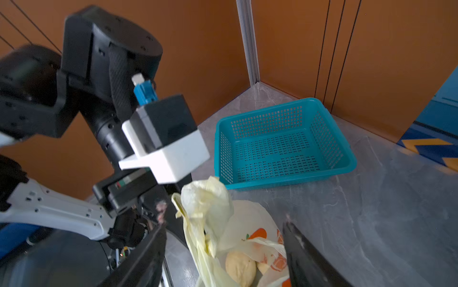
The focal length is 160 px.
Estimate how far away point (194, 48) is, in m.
0.636
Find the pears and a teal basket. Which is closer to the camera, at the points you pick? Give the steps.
Pears: pixel (240, 268), depth ~ 34.6 cm
Teal basket: pixel (265, 110), depth ~ 56.7 cm
Comparison: 34.6 < 56.7
Closer: pears
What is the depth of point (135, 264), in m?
0.061
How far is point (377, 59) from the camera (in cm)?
41.6
